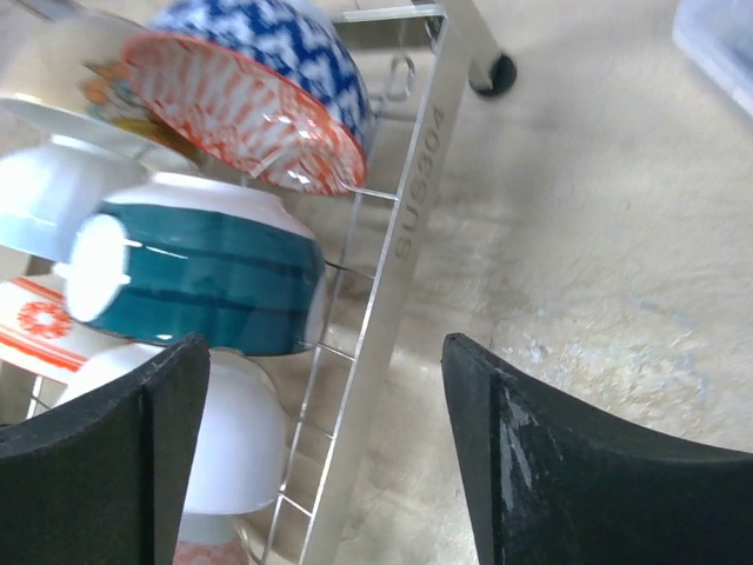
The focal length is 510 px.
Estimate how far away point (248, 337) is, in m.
0.19
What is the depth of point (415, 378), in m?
0.27
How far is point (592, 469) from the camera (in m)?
0.07
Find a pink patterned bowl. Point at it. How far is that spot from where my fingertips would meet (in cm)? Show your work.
Where the fingertips would meet: pixel (325, 343), depth ≈ 15.0 cm
Pink patterned bowl: pixel (235, 108), depth ≈ 24.7 cm
Forward = object depth − fingertip depth = 24.7 − 15.0 = 9.7 cm
Right of the fingertips ≈ -4.4 cm
Down from the fingertips ≈ -10.4 cm
Total distance = √(forward² + right² + down²) = √(9.7² + (-4.4)² + (-10.4)²) = 14.9 cm
